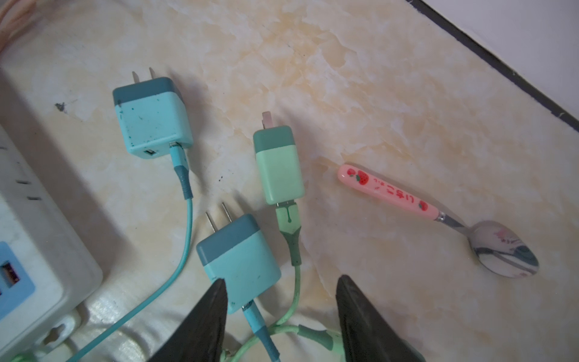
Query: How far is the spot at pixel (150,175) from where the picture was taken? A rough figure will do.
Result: Estimated at 16 cm.
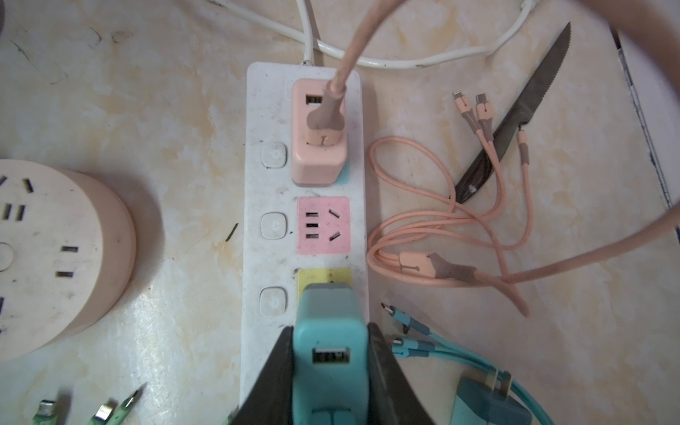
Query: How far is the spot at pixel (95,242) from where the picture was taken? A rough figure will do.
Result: Estimated at 13 cm.
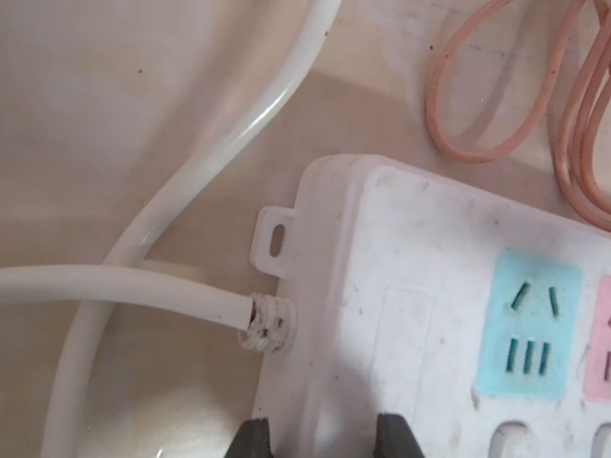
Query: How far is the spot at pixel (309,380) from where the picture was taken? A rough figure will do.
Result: Estimated at 10 cm.
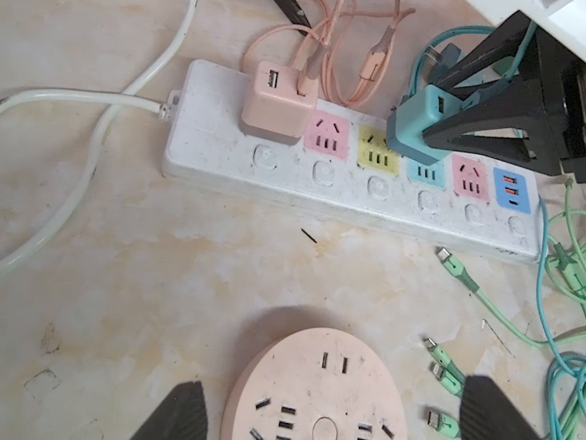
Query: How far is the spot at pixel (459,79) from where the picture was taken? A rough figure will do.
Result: Estimated at 26 cm.
